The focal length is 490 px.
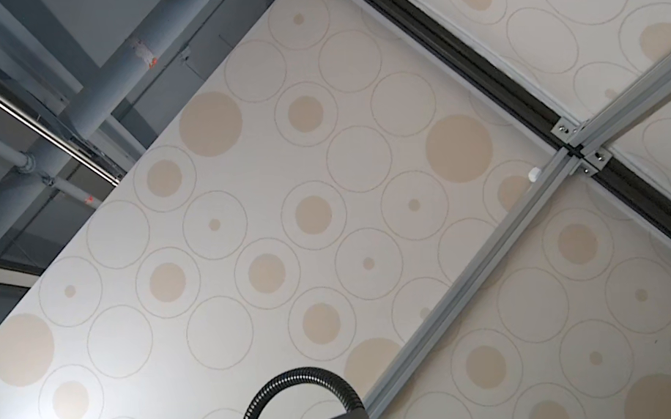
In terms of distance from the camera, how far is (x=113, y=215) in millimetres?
774

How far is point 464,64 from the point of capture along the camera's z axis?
2.628 ft

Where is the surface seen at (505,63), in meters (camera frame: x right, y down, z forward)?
(0.252, -0.202, 0.779)

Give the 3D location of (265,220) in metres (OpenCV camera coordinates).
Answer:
(-0.113, 0.019, 0.774)

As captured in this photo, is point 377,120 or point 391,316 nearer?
point 391,316

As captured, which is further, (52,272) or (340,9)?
(340,9)

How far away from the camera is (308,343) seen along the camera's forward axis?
732mm

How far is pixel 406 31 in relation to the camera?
83.0 cm

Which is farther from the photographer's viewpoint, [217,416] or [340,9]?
[340,9]

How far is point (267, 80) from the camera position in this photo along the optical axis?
82.6 centimetres

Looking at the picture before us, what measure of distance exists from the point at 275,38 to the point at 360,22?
0.14 m

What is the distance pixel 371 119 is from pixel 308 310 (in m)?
0.30

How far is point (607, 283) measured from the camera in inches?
29.63

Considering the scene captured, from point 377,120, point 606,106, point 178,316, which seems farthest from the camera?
point 377,120

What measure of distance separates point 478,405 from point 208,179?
0.53 metres

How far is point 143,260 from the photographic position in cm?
75.9

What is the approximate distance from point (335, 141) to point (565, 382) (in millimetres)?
482

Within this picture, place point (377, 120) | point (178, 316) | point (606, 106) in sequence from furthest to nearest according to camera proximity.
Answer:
point (377, 120)
point (178, 316)
point (606, 106)

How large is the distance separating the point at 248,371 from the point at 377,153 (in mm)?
376

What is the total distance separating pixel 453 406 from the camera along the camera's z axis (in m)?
0.71

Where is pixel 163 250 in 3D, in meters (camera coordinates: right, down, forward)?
(-0.276, 0.063, 0.762)

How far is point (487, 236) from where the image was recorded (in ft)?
2.52

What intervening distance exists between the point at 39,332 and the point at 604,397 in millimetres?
857
